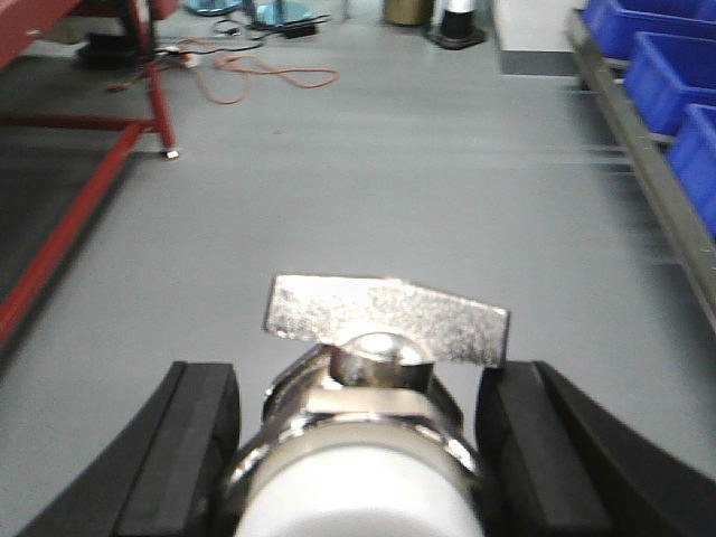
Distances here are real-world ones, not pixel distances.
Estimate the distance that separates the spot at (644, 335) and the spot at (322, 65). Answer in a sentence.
From the spot at (644, 335) to the spot at (322, 65) it is 1.71 m.

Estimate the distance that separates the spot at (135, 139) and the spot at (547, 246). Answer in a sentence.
From the spot at (135, 139) to the spot at (547, 246) it is 1.39 m.

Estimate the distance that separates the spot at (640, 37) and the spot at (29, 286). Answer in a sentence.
From the spot at (640, 37) to the spot at (29, 286) it is 1.82 m.

